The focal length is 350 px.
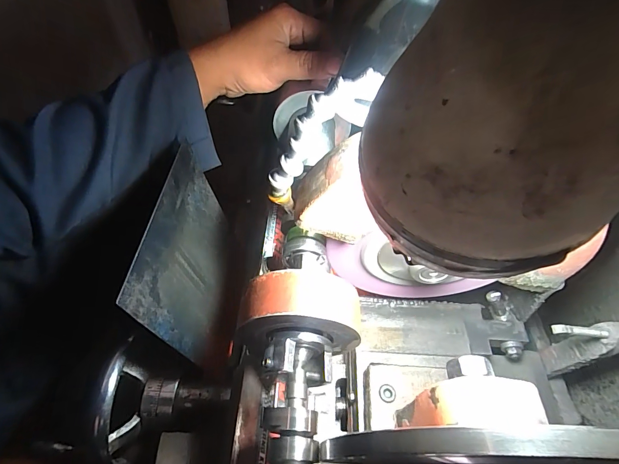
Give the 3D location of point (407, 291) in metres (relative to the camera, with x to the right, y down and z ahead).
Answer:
(0.092, 0.056, 0.324)

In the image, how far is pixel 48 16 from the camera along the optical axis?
1.304 metres

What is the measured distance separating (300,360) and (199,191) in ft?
0.688

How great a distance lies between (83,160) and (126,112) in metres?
0.057

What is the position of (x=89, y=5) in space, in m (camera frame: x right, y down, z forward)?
(-0.838, -0.866, 1.323)

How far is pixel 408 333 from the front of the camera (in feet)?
1.105

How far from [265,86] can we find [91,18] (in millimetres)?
1502

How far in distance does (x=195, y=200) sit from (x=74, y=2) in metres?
1.476

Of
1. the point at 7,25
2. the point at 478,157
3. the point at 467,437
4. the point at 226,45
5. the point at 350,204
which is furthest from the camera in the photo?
the point at 7,25

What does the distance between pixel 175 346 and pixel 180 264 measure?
0.228 ft

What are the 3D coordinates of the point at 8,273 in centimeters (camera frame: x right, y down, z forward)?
(-27.3, 3.7, 31.4)

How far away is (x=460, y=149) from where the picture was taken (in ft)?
0.253

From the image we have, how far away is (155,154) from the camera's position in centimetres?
33.4

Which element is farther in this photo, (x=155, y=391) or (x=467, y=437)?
(x=155, y=391)

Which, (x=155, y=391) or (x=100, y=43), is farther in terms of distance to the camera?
(x=100, y=43)

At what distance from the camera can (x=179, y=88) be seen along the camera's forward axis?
32.7 centimetres

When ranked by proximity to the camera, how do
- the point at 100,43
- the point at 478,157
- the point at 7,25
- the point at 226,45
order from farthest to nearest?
the point at 100,43
the point at 7,25
the point at 226,45
the point at 478,157

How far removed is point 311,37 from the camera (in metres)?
0.332

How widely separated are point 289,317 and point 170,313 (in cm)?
13.8

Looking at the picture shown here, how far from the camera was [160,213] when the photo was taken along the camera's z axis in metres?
0.278

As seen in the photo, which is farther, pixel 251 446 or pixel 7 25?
pixel 7 25

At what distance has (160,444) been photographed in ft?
0.912

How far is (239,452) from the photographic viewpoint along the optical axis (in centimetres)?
22.0
